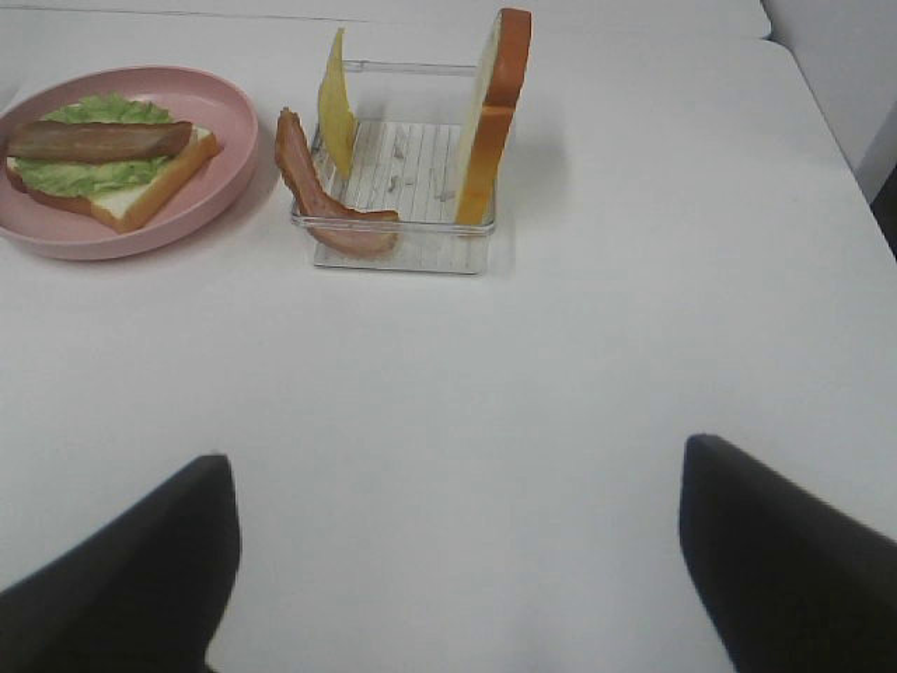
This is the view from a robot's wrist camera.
Give the lateral move that would center the gripper on the bread located at <502, 62>.
A: right 3.9 cm
B: left 3.9 cm
A
Measured only along the gripper's pointing direction, how far away from the fingertips is the bread located at <502, 62>?
A: 21.6 cm
B: 34.4 cm
B
